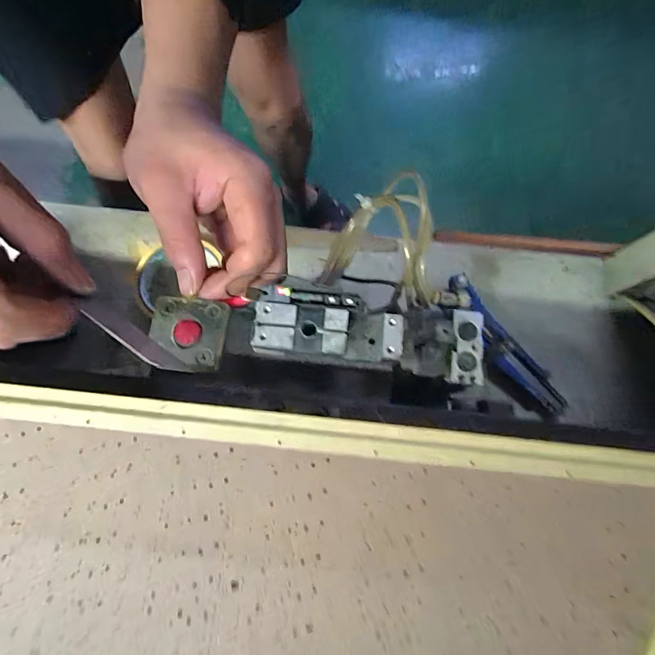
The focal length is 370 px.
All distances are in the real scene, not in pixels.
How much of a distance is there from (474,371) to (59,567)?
21.5 cm

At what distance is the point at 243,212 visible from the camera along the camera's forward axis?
207mm

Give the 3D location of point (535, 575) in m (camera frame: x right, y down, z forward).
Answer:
(0.088, 0.106, 0.159)

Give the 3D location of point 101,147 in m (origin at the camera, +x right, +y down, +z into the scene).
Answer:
(-0.338, -0.268, 0.558)

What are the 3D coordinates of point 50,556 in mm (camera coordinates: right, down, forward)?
(-116, 95, 156)

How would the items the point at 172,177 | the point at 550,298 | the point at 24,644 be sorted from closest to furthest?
the point at 24,644 < the point at 172,177 < the point at 550,298

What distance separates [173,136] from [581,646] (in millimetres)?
310

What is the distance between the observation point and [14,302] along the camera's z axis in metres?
0.154

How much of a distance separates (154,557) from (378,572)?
95 mm

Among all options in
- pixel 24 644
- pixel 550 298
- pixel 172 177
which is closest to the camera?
pixel 24 644

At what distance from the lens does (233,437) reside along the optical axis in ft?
0.554

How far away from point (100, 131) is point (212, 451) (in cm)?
58.6

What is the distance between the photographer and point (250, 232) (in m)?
0.207

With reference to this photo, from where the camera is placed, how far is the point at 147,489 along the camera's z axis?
0.535 feet

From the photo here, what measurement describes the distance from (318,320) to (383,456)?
7.7 centimetres

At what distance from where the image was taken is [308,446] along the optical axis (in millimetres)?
168

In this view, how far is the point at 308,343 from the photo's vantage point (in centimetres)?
20.2

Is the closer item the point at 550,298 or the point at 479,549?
the point at 479,549

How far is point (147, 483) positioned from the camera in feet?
0.537

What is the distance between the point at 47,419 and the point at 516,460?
8.36 inches

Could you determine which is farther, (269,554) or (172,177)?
(172,177)

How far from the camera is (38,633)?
0.491 feet

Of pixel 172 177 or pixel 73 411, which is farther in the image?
pixel 172 177
